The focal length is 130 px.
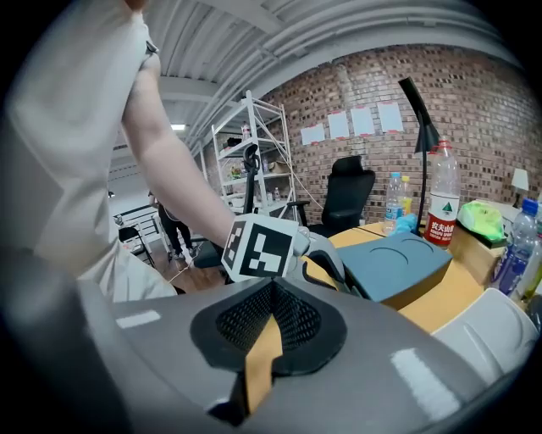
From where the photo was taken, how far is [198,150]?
3689 millimetres

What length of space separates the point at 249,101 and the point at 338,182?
124.6cm

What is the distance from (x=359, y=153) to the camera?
1.091m

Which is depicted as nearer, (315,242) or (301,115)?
(315,242)

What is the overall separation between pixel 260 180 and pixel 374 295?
1.302 metres

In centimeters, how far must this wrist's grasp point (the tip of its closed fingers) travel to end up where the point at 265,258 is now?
2.8

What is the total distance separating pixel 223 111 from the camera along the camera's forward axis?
220.9cm

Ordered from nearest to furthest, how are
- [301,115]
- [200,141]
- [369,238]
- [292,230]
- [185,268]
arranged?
[292,230], [369,238], [301,115], [185,268], [200,141]

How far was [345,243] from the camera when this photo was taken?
385mm

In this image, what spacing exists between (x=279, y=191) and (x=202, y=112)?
228.7cm

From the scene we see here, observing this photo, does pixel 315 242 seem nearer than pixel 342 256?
Yes

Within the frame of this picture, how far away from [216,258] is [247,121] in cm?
169.8

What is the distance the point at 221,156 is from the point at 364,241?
1.970 m

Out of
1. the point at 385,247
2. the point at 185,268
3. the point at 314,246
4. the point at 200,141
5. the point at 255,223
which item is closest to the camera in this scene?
the point at 255,223

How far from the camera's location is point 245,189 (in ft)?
8.494

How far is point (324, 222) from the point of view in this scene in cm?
126.1

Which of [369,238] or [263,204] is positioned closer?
[369,238]

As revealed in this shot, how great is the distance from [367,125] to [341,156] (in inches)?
16.66

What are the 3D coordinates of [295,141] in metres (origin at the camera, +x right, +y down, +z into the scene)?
(0.307, -0.979, 1.541)

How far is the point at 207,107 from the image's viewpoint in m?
1.832

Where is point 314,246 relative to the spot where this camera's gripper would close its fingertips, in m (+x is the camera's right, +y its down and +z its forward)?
(0.075, -0.005, 0.088)

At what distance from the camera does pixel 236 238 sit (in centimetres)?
13.5

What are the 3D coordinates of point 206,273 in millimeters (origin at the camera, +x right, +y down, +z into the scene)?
(-814, 712, 1408)

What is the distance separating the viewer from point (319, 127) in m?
1.265

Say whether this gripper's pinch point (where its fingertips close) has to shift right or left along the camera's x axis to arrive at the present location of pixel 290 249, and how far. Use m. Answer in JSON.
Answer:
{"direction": "right", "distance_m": 0.029}

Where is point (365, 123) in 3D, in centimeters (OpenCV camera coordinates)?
(92.8, -92.0, 93.4)

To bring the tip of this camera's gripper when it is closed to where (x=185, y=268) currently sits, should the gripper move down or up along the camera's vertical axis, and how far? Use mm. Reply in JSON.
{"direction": "down", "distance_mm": 685}
